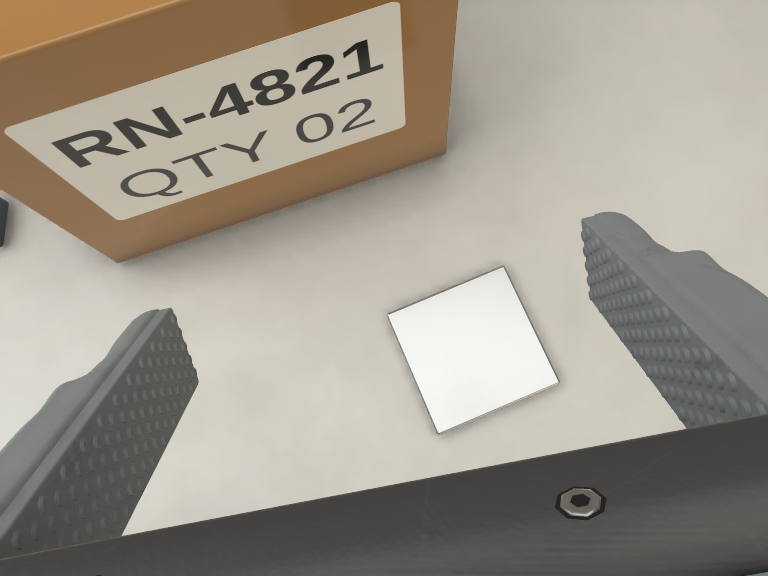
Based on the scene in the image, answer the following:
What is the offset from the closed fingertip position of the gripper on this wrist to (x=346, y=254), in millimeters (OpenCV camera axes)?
(-29, -31, 358)

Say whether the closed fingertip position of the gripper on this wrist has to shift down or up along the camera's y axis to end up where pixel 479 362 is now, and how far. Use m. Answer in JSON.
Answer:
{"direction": "down", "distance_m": 0.052}

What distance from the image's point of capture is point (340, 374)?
1.710ft

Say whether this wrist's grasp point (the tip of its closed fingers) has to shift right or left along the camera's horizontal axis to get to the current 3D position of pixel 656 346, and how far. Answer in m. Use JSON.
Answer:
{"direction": "right", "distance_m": 0.054}

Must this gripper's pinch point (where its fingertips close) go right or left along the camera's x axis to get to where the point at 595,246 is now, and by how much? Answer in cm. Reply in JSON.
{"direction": "right", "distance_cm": 5.1}

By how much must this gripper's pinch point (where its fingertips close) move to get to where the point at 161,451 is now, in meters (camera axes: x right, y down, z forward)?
(-0.052, 0.034, -0.025)

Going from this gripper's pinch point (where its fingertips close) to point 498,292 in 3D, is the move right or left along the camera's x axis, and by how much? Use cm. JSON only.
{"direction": "right", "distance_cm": 8.8}

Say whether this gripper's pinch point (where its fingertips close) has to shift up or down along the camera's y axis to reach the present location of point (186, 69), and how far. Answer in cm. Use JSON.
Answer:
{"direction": "up", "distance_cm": 11.5}

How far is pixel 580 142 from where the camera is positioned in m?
0.556

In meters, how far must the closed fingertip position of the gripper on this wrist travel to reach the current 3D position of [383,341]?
0.342

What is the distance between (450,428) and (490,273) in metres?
0.122

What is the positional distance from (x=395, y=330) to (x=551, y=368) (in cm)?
12.0

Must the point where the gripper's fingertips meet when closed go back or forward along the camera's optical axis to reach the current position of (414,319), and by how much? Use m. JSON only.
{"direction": "forward", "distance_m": 0.337}

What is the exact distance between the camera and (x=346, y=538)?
0.226ft

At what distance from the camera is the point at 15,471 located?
119 mm

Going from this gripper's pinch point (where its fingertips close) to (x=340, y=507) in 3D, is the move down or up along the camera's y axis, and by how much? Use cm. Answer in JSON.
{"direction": "down", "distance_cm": 1.9}

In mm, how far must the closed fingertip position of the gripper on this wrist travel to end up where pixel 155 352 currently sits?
59

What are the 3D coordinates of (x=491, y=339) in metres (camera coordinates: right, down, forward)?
(0.081, 0.039, 0.516)

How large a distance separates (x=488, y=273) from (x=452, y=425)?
11.9 centimetres

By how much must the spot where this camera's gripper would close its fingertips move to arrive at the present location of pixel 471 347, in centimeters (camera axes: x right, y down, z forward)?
(6.7, 4.1, 33.0)
